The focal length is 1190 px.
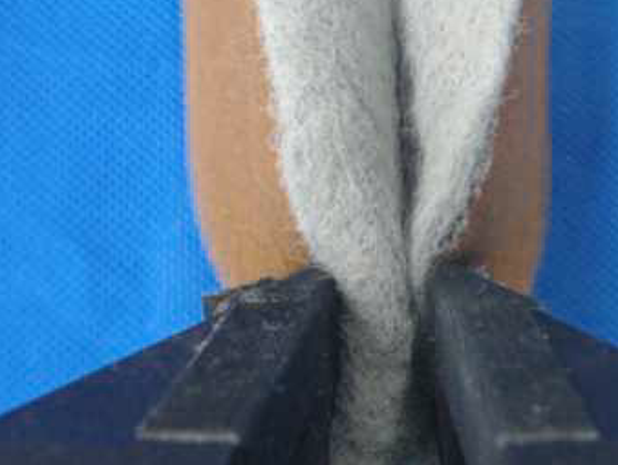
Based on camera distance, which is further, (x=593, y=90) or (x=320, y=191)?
(x=593, y=90)

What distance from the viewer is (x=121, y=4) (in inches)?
7.77

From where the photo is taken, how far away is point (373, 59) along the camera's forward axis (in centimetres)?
16.0

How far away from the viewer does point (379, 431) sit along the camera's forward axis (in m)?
0.16

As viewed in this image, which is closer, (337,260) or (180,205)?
(337,260)

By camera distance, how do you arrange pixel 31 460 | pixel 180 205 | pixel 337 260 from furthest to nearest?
1. pixel 180 205
2. pixel 337 260
3. pixel 31 460

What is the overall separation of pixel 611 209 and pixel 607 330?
0.02 metres

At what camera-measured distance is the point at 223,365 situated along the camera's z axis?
104 millimetres

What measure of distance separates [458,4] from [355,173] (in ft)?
0.10

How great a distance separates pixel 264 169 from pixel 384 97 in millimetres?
19

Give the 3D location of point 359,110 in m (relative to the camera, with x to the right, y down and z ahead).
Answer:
(0.007, -0.016, 0.156)

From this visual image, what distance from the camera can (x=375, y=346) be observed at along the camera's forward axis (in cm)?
15.4

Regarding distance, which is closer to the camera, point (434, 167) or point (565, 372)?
point (565, 372)

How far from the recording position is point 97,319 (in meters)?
0.19

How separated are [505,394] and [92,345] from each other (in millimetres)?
108

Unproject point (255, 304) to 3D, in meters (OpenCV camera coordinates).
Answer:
(-0.006, 0.008, 0.127)

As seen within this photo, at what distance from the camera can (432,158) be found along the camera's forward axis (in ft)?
0.52

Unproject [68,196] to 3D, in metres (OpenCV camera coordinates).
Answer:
(-0.038, -0.006, 0.191)

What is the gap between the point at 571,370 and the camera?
98 millimetres

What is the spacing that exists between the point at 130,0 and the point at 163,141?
25mm

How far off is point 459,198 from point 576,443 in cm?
7.7

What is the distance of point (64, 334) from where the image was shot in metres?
0.19

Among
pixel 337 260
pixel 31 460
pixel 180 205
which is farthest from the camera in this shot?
pixel 180 205
